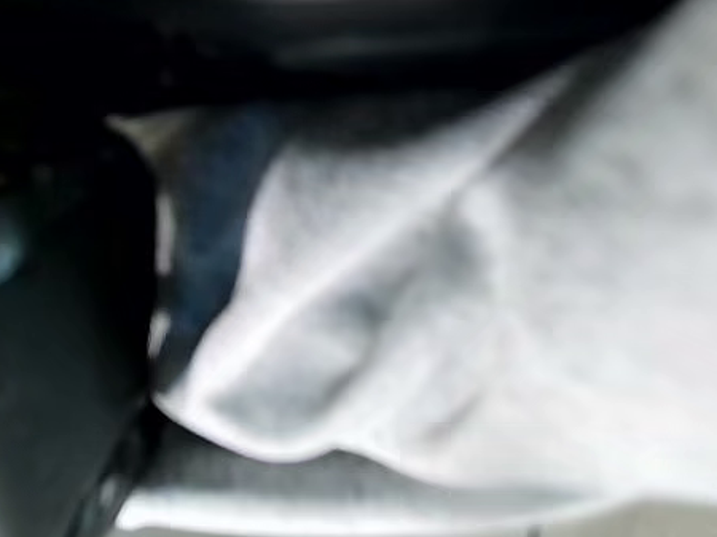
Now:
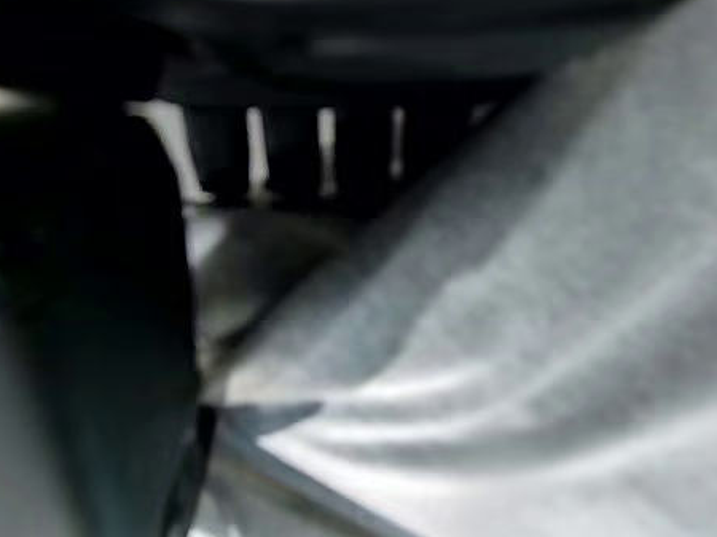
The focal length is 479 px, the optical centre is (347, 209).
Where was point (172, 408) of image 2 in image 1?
on the gripper
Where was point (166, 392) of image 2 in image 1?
on the gripper
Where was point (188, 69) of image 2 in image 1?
on the gripper
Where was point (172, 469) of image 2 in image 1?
on the gripper
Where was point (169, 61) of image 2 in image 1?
on the gripper
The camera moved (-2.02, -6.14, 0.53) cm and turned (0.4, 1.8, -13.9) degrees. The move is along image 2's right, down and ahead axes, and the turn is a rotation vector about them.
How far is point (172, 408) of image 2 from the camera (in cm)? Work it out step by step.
Match in image 1: it moves with the camera, so can't triangulate
Depth by eye ≈ 7.5 cm
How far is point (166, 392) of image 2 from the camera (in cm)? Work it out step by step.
Match in image 1: it moves with the camera, so can't triangulate
Depth by eye ≈ 7.3 cm
